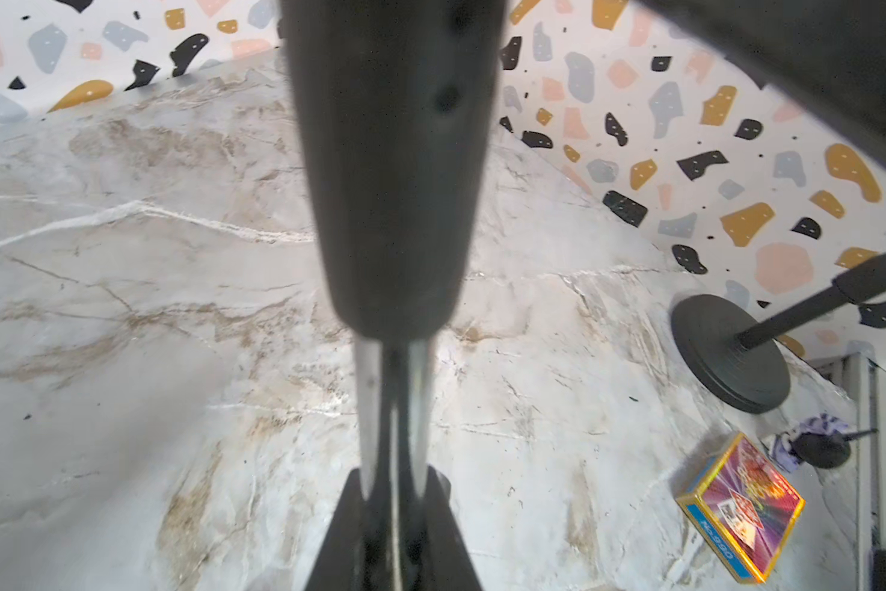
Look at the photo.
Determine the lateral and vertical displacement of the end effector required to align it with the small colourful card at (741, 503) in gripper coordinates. Go 10.4 in to the right and 8.0 in down.
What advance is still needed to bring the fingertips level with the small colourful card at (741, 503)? Close to 5.1 in.
